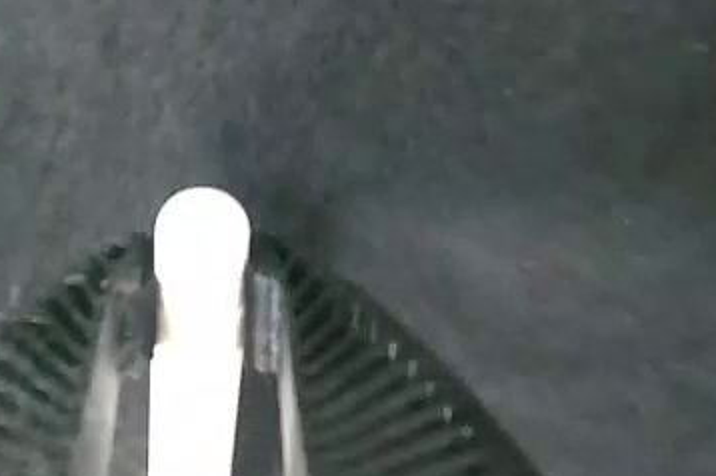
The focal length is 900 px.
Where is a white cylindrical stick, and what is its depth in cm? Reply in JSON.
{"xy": [201, 231], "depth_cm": 12.2}
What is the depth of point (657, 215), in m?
0.131
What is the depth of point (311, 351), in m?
0.107
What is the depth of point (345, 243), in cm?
13.7
